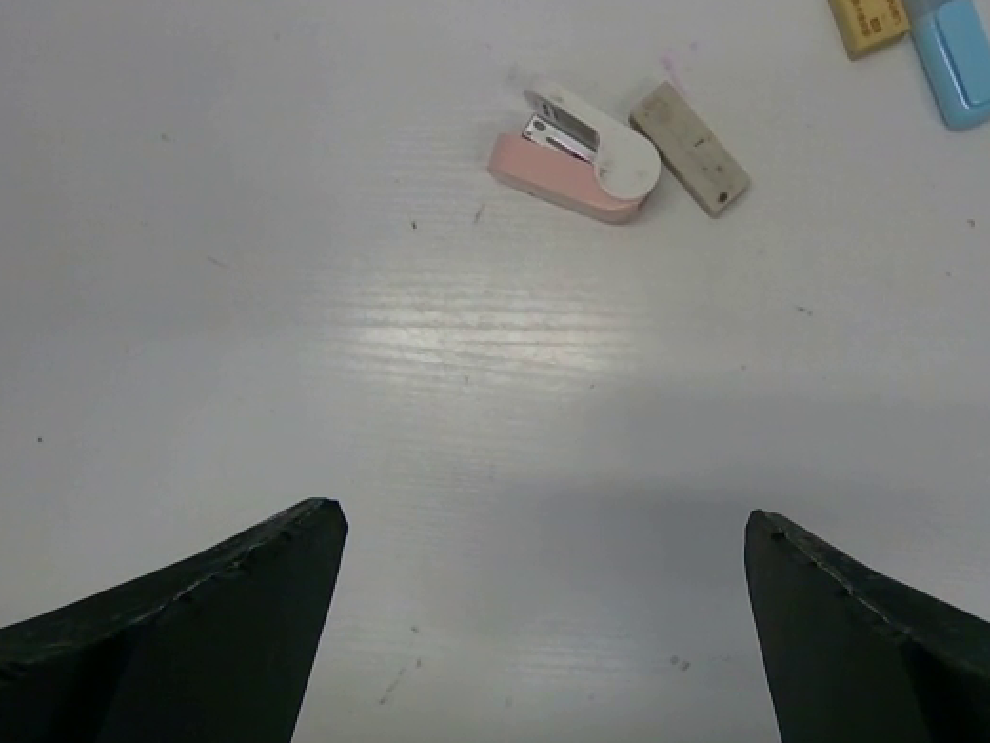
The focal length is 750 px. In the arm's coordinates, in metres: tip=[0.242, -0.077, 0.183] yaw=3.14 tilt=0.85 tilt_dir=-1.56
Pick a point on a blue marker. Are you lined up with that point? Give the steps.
Blue marker: at (947, 31)
Going straight down, the gripper lands at: (563, 465)
Gap right in the picture: about 0.149 m
Gap up in the picture: about 0.173 m
Picture right, in the arm's axes = (cos(yaw), sin(yaw)) = (cos(3.14), sin(3.14)) = (-1.000, 0.002)
Picture up, in the arm's axes = (-sin(yaw), cos(yaw)) = (-0.002, -1.000)
Move = gap right * picture right + gap up * picture up = 0.149 * (-1.000, 0.002) + 0.173 * (-0.002, -1.000) = (-0.149, -0.173) m
New position = tip + move = (0.242, -0.077) + (-0.149, -0.173) = (0.093, -0.250) m
Distance to move = sqrt((-0.149)^2 + (-0.173)^2) = 0.228 m
Lined up (within 0.02 m)? 0.228 >= 0.02, so no
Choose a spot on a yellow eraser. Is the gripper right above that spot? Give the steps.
Yellow eraser: at (867, 4)
Going straight down, the gripper lands at: (563, 465)
Gap right in the picture: about 0.119 m
Gap up in the picture: about 0.185 m
Picture right, in the arm's axes = (cos(yaw), sin(yaw)) = (cos(3.14), sin(3.14)) = (-1.000, 0.002)
Picture up, in the arm's axes = (-sin(yaw), cos(yaw)) = (-0.002, -1.000)
Move = gap right * picture right + gap up * picture up = 0.119 * (-1.000, 0.002) + 0.185 * (-0.002, -1.000) = (-0.119, -0.185) m
New position = tip + move = (0.242, -0.077) + (-0.119, -0.185) = (0.123, -0.262) m
Distance to move = sqrt((-0.119)^2 + (-0.185)^2) = 0.220 m
Lined up (within 0.02 m)? 0.220 >= 0.02, so no
